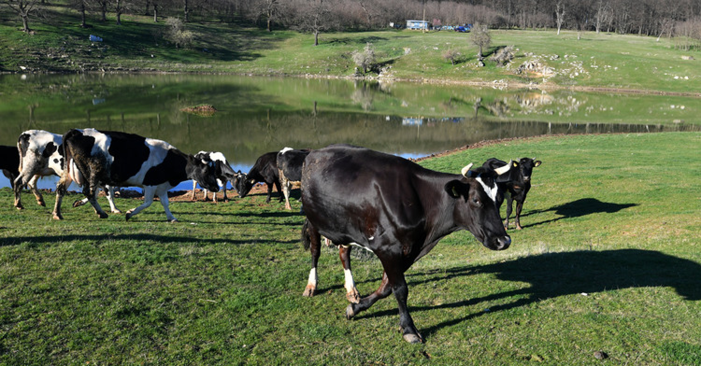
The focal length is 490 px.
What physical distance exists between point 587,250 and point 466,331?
618 cm

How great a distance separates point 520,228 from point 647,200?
5.55 metres

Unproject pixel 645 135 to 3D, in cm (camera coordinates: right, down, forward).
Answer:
(2263, -364, 3744)

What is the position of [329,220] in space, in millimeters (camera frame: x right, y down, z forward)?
(-355, 629, 8148)

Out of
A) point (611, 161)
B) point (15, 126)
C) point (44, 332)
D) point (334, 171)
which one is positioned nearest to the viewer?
point (44, 332)

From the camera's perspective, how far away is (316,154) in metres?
8.85

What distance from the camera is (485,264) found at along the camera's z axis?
35.5 feet

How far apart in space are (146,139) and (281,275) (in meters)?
7.63

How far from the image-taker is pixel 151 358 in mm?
6309

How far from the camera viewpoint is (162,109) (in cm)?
4725

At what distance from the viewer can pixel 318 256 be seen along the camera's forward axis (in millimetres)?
9000

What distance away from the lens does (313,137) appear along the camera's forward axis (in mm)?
38062

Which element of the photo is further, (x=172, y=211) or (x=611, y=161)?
(x=611, y=161)

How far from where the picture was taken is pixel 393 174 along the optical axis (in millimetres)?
7617

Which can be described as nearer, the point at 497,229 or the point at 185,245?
the point at 497,229

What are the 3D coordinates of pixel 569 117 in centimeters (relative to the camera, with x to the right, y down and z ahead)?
(2464, -739, 5484)

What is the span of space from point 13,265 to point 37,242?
1.52 m

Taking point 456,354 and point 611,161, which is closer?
point 456,354

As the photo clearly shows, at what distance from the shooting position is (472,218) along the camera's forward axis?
7289mm

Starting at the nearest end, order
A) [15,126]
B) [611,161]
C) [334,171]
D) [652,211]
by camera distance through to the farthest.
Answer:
[334,171]
[652,211]
[611,161]
[15,126]

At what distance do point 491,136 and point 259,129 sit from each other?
1973 centimetres

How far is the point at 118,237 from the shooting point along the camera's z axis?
11.0 m

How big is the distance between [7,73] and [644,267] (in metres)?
92.3
